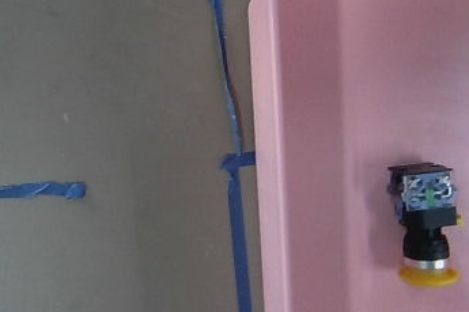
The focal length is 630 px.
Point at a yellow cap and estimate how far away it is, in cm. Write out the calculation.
Position in the image: (416, 277)
Edges: (400, 275), (458, 279)
Size in pixels = √((458 - 400)² + (279 - 275)²) = 58 px
True size ≈ 3.6 cm
Distance = focal length × true size / size in pixels = 630 × 3.6 / 58 = 39.1 cm
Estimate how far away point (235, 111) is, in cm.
42.6
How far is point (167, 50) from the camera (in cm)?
42.1
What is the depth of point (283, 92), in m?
0.424
